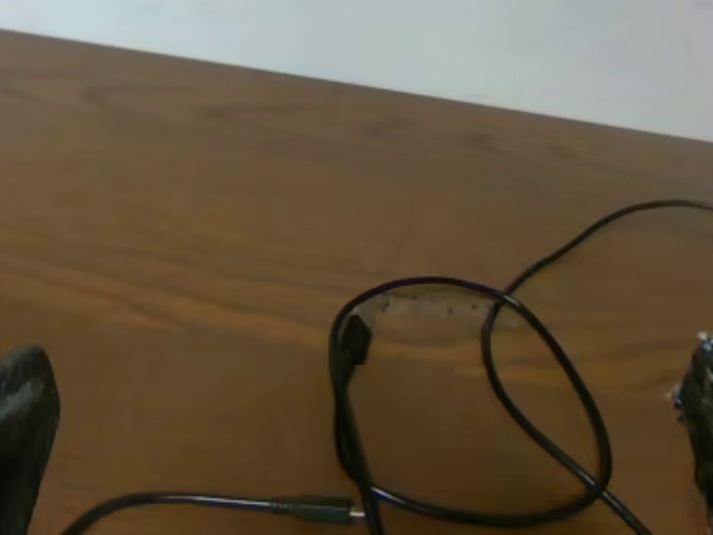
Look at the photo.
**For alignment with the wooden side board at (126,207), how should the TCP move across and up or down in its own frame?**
left by 14.9cm, then down by 10.9cm

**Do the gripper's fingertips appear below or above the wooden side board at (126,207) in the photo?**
below

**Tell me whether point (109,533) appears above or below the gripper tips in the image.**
below

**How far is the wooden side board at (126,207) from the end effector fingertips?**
34.1cm

